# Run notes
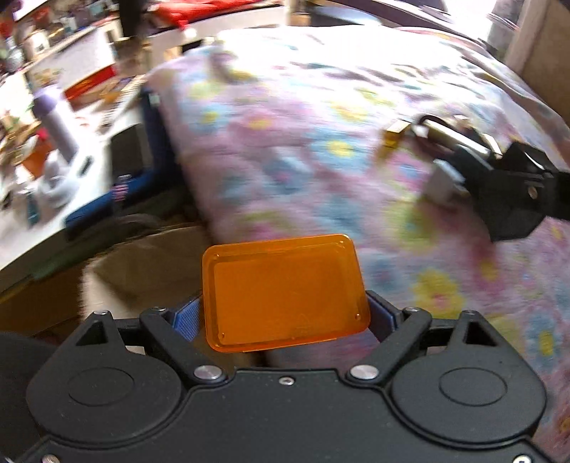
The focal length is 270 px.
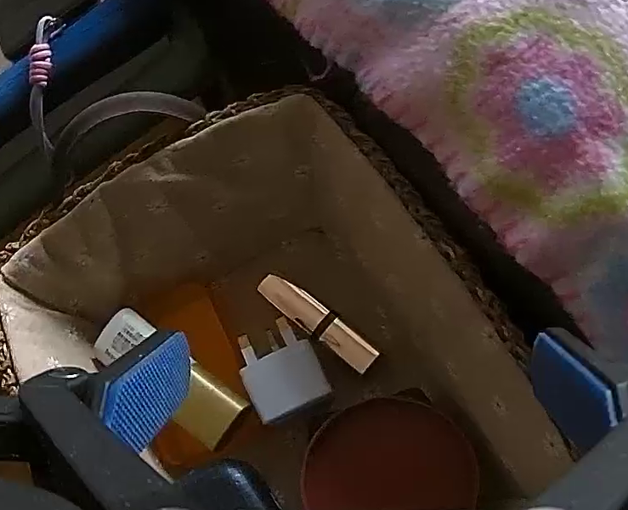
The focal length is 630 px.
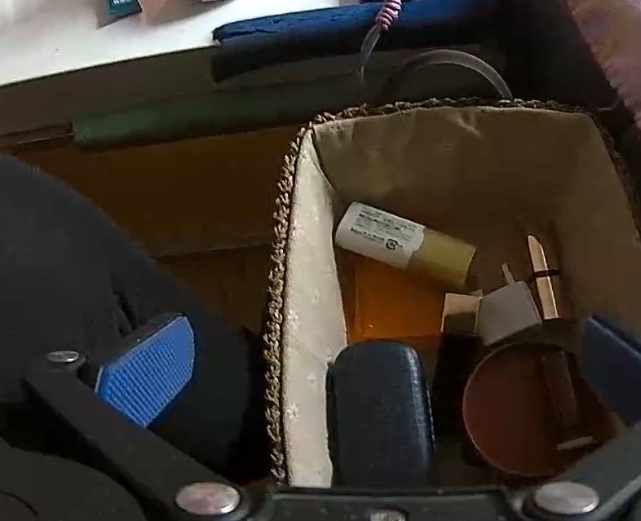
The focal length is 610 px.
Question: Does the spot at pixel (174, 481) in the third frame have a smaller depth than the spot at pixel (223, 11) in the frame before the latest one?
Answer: yes

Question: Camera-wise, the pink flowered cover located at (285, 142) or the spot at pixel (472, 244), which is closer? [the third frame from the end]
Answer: the spot at pixel (472, 244)

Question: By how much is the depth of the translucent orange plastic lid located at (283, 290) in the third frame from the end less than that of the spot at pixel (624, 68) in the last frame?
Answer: 181mm

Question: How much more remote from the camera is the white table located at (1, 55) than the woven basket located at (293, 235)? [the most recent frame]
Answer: 160mm

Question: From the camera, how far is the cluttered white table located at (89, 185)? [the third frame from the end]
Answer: 373mm

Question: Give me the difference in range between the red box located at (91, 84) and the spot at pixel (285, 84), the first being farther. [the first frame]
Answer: 173mm

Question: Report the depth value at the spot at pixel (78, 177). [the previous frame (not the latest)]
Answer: 284mm

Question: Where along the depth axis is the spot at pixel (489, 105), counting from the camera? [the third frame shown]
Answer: 340mm

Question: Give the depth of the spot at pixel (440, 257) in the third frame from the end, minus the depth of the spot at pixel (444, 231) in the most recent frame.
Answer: -188mm

